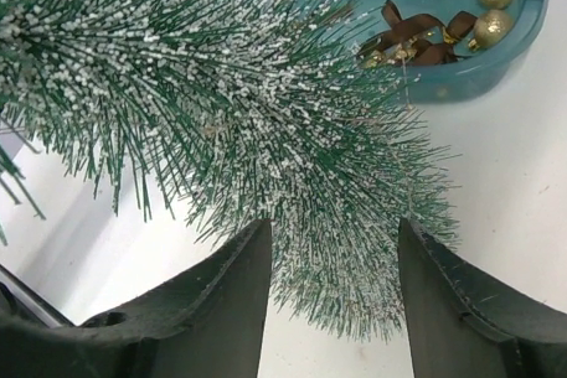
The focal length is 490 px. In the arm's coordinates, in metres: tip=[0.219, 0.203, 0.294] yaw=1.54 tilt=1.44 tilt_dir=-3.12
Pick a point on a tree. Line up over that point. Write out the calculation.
Tree: pixel (222, 88)
Spot straight below the gripper: (470, 370)
Gap right in the picture ≈ -0.014 m
Gap up in the picture ≈ 0.025 m
Picture right, in the arm's axes = (cos(yaw), sin(yaw)) = (cos(1.54), sin(1.54)) = (0.031, 1.000)
Picture up, in the arm's axes = (-sin(yaw), cos(yaw)) = (-1.000, 0.031)
Move = gap right · picture right + gap up · picture up = -0.014 · (0.031, 1.000) + 0.025 · (-1.000, 0.031) = (-0.025, -0.013) m
Target = tip + move = (0.219, 0.203) + (-0.025, -0.013) = (0.194, 0.190) m
Distance to move = √((-0.025)² + (-0.013)²) = 0.028 m
Already lined up (within 0.02 m)? 0.028 ≥ 0.02, so no
